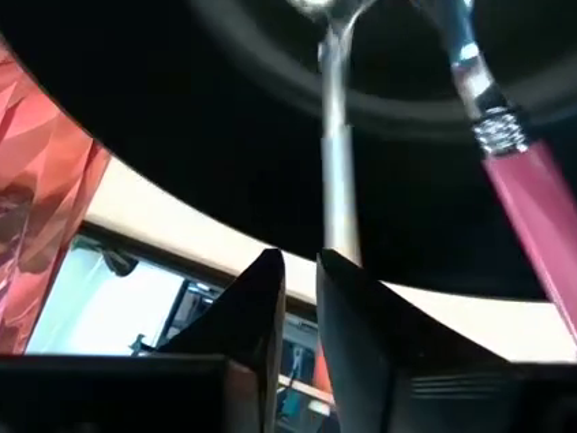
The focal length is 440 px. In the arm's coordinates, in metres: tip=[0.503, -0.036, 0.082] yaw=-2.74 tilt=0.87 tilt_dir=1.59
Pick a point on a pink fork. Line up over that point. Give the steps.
Pink fork: at (564, 256)
Where the gripper would land: (404, 18)
Offset right in the image: about 0.056 m
Offset up in the image: about 0.008 m (measured in the arm's xy plane; from this camera angle, the point appears below the landing spot)
Image right, in the arm's axes = (cos(yaw), sin(yaw)) = (cos(-2.74), sin(-2.74)) = (-0.920, -0.391)
Image up, in the arm's axes = (-sin(yaw), cos(yaw)) = (0.391, -0.920)
Move = offset right * image right + offset up * image up = 0.056 * (-0.920, -0.391) + 0.008 * (0.391, -0.920) = (-0.048, -0.029) m
Goal = tip + move = (0.503, -0.036) + (-0.048, -0.029) = (0.455, -0.065) m
Length of the move = sqrt((-0.048)^2 + (-0.029)^2) = 0.056 m
Lined up already (within 0.02 m)? 0.056 >= 0.02, so no
